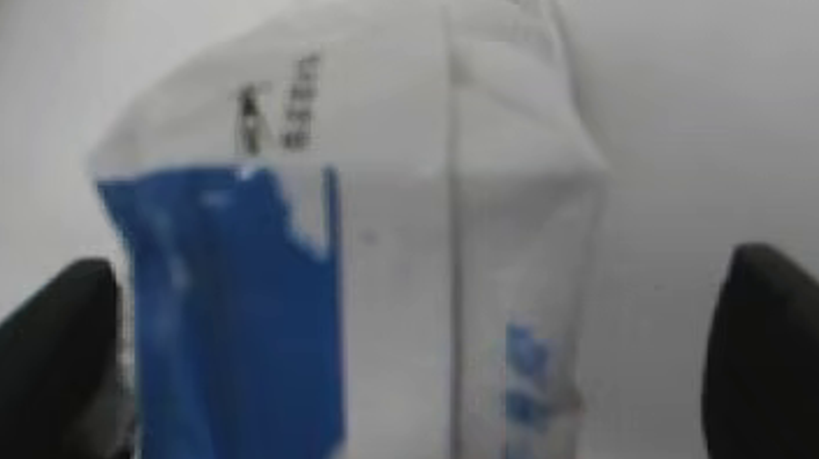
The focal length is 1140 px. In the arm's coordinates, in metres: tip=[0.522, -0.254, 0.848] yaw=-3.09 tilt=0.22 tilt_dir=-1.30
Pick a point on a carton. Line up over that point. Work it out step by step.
Carton: at (365, 365)
Spot straight below the gripper: (425, 349)
Error right in the picture: about -0.003 m
Error up in the picture: about 0.015 m
Picture right, in the arm's axes = (cos(yaw), sin(yaw)) = (cos(-3.09), sin(-3.09)) = (-0.999, -0.052)
Picture up, in the arm's axes = (-sin(yaw), cos(yaw)) = (0.052, -0.999)
Move = error right * picture right + error up * picture up = -0.003 * (-0.999, -0.052) + 0.015 * (0.052, -0.999) = (0.004, -0.015) m
New position = tip + move = (0.522, -0.254) + (0.004, -0.015) = (0.526, -0.269) m
Length of the move = sqrt(0.004^2 + (-0.015)^2) = 0.016 m
Lined up before moving (within 0.02 m)? 0.016 < 0.02, so yes
